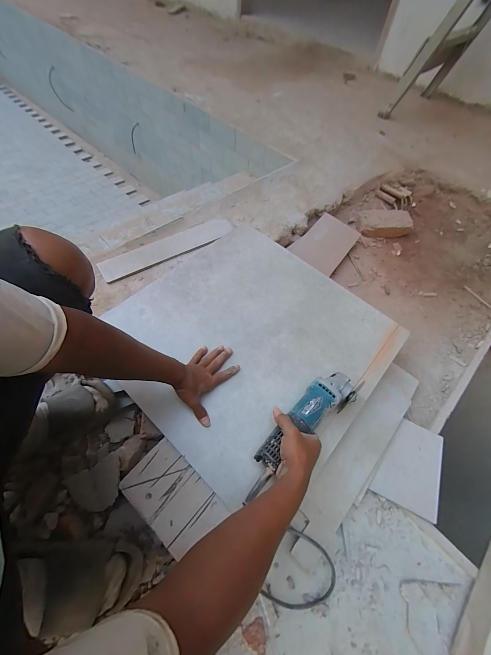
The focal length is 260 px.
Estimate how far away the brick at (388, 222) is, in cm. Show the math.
Edges: (357, 223), (413, 223)
True span: about 21.9 cm
Apparent span = 413 - 357 = 56 px
Distance from the camera = focal length * true span / apparent span = 260 * 21.9 / 56 = 101.7 cm
